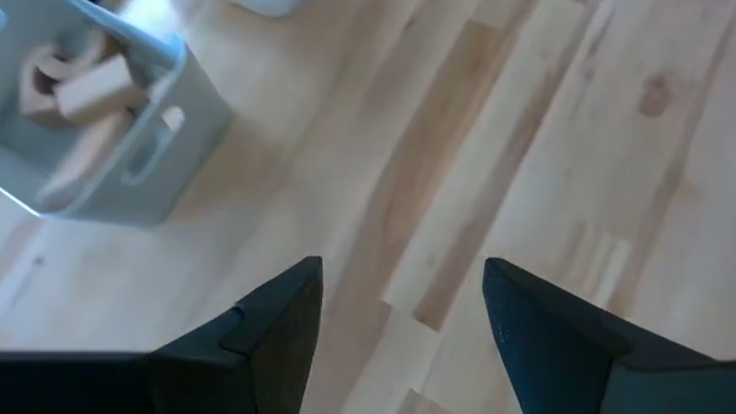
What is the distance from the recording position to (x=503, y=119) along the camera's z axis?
296 millimetres

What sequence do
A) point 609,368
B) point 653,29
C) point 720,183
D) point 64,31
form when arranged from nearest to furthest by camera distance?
point 609,368
point 720,183
point 653,29
point 64,31

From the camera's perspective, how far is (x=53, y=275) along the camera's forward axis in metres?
0.310

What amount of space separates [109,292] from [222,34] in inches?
9.15

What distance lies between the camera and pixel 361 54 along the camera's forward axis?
12.83 inches

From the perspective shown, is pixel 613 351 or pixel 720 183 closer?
pixel 613 351

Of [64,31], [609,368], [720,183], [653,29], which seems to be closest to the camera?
[609,368]

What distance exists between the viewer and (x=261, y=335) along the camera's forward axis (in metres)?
0.064

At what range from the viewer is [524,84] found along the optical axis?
301mm

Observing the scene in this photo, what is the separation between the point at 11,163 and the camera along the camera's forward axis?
0.315 metres

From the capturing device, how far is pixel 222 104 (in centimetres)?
31.1

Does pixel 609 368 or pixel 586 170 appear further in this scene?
pixel 586 170

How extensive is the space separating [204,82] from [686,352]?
0.295 m

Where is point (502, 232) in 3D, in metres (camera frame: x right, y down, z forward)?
(0.094, 0.018, 0.275)

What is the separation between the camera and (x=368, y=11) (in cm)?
33.6

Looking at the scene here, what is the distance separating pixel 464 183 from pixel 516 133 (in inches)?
2.18

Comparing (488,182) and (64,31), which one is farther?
(64,31)

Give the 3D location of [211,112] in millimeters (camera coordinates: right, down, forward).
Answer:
(-117, -70, 298)

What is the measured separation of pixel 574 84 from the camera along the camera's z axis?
296 millimetres

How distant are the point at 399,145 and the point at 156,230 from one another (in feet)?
0.655

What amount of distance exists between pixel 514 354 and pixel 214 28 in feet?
1.204

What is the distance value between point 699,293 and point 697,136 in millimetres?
111

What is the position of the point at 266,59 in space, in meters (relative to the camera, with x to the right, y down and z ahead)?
(-0.086, -0.125, 0.337)
